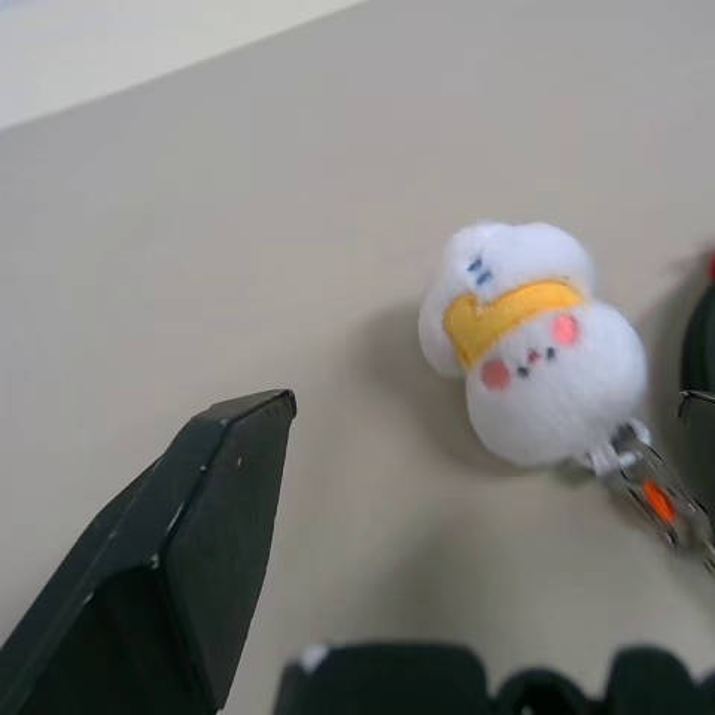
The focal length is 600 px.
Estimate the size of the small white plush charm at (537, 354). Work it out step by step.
Physical size: about 8.1 cm
Edge pixels: (460, 230), (609, 470)
Apparent size = sqrt((609 - 460)^2 + (470 - 230)^2) = 282 px
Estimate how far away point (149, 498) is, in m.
0.064
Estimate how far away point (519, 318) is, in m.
0.157
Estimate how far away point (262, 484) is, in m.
0.085
